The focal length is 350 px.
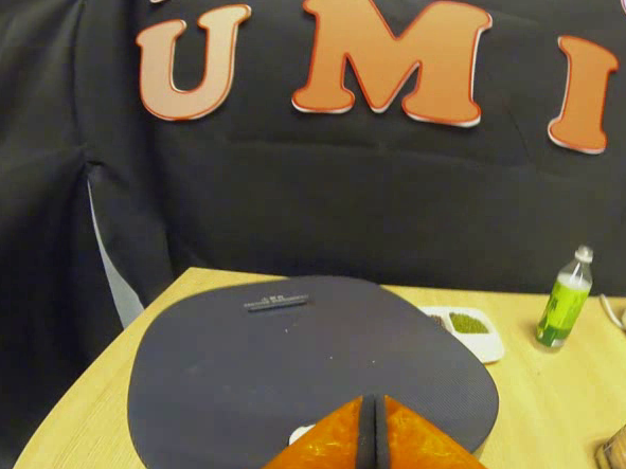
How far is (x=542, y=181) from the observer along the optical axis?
57.2 centimetres

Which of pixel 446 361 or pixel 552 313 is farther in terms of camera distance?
pixel 552 313

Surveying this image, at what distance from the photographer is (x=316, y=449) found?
0.093m

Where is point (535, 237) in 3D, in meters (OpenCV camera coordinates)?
(0.479, -0.001, 0.621)

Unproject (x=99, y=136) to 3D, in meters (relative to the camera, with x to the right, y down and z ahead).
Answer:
(-0.602, -0.317, 0.769)

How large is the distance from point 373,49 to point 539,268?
642 millimetres

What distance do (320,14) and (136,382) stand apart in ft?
2.251

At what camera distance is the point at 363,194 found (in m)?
0.670

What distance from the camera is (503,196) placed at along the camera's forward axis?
1.988 feet

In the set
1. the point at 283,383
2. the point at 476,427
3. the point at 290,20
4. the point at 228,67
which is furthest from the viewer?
the point at 228,67

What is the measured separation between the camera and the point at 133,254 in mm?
939

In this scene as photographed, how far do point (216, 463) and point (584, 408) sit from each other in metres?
0.483

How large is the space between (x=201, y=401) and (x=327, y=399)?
0.234 feet

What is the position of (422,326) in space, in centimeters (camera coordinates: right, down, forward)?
(7.8, 7.6, 22.7)

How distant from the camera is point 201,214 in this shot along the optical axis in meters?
0.798

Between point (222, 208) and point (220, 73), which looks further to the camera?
point (222, 208)

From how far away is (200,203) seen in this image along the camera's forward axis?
78.3cm

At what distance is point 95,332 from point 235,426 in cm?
99.2

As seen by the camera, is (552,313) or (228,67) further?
(228,67)

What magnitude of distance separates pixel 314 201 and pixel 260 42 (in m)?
0.400

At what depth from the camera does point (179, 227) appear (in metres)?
0.871

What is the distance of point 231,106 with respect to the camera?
65.3cm

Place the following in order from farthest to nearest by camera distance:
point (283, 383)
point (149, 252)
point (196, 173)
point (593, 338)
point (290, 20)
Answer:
point (149, 252), point (196, 173), point (290, 20), point (593, 338), point (283, 383)
